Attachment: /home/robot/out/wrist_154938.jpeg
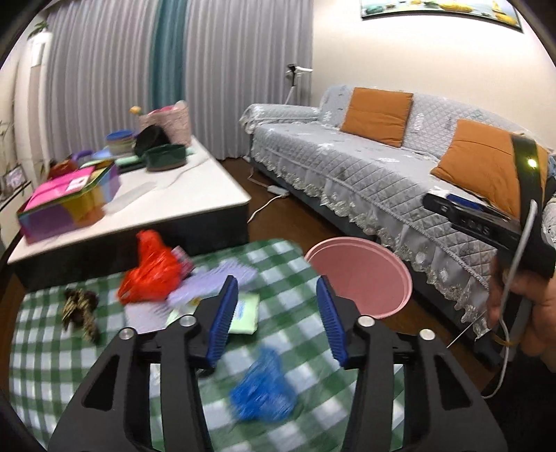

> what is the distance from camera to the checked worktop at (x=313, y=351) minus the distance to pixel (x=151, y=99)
-1.200 m.
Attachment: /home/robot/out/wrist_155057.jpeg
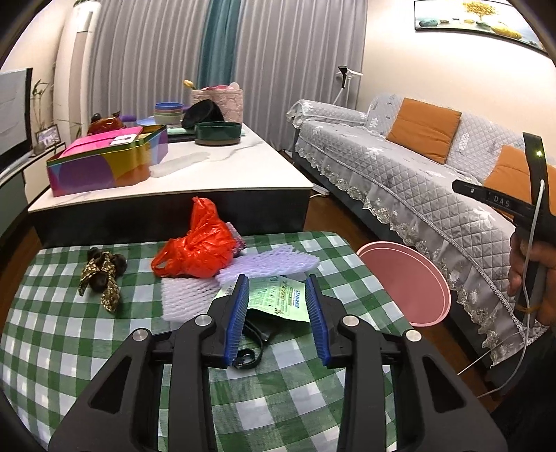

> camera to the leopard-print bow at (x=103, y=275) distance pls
0.230 m.
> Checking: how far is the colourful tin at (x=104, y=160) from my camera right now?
0.256 m.
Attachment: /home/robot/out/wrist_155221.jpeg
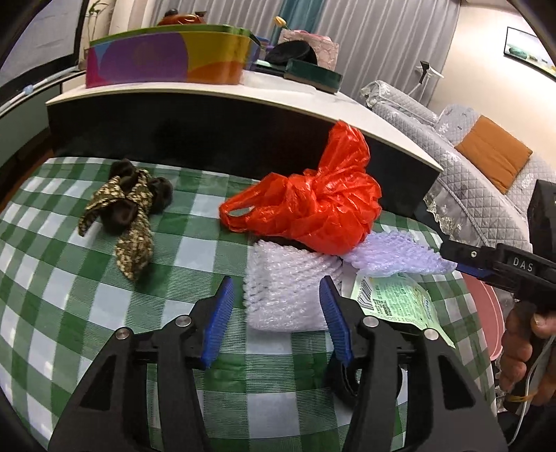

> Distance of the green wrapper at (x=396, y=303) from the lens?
0.138 m.
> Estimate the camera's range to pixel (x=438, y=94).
1.432 m.
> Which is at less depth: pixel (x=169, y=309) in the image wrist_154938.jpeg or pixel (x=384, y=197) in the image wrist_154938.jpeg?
Pixel (x=169, y=309) in the image wrist_154938.jpeg.
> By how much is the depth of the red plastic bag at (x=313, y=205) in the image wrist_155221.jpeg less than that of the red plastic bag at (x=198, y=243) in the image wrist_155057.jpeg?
0.111 m.
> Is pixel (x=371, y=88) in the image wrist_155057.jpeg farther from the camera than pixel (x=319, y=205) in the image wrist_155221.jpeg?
Yes.
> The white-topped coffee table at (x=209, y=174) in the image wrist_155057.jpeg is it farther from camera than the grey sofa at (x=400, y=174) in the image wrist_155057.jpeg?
No.
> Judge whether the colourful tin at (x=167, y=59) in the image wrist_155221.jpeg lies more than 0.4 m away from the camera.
No.
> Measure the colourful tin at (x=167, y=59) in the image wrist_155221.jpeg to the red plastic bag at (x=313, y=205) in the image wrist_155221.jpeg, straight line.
0.230 m.
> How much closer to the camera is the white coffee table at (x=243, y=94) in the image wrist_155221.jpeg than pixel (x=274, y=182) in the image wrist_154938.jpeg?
1.412 m.
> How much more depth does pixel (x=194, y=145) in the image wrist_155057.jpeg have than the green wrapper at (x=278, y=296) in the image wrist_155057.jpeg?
0.300 m.
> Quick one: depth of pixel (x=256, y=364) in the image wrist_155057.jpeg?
0.195 m.
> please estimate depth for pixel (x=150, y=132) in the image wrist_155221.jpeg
0.191 m.
